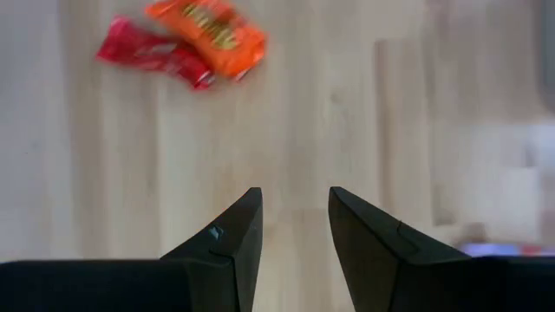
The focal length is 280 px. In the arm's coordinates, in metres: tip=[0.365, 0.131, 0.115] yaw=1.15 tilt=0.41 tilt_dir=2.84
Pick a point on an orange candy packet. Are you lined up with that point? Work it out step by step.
Orange candy packet: pixel (228, 40)
Going straight down, the gripper lands at: (297, 183)
Error right in the picture ≈ -0.051 m
Error up in the picture ≈ 0.105 m
Picture right, in the arm's axes = (cos(yaw), sin(yaw)) = (cos(1.15), sin(1.15)) = (0.408, 0.913)
Picture up, in the arm's axes = (-sin(yaw), cos(yaw)) = (-0.913, 0.408)
Move = error right × picture right + error up × picture up = -0.051 × (0.408, 0.913) + 0.105 × (-0.913, 0.408) = (-0.117, -0.004) m
New position = tip + move = (0.365, 0.131) + (-0.117, -0.004) = (0.248, 0.127) m
Distance to move = √((-0.117)² + (-0.004)²) = 0.117 m
Lined up (within 0.02 m)? 0.117 ≥ 0.02, so no
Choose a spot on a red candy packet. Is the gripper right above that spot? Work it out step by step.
Red candy packet: pixel (133, 48)
Going straight down, the gripper lands at: (297, 183)
Error right in the picture ≈ -0.122 m
Error up in the picture ≈ 0.101 m
Picture right, in the arm's axes = (cos(yaw), sin(yaw)) = (cos(1.15), sin(1.15)) = (0.408, 0.913)
Picture up, in the arm's axes = (-sin(yaw), cos(yaw)) = (-0.913, 0.408)
Move = error right × picture right + error up × picture up = -0.122 × (0.408, 0.913) + 0.101 × (-0.913, 0.408) = (-0.142, -0.070) m
New position = tip + move = (0.365, 0.131) + (-0.142, -0.070) = (0.223, 0.061) m
Distance to move = √((-0.142)² + (-0.070)²) = 0.158 m
Lined up (within 0.02 m)? 0.158 ≥ 0.02, so no
